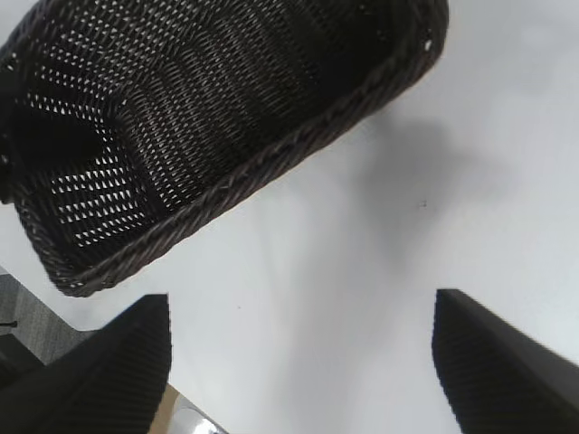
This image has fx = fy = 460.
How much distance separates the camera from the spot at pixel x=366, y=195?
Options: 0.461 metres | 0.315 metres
0.315 metres
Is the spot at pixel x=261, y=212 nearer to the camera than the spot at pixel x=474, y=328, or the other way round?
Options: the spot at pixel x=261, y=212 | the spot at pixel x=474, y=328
the spot at pixel x=474, y=328
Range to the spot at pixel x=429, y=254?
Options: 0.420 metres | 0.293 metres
0.293 metres
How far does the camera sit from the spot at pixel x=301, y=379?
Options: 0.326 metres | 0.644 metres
0.326 metres
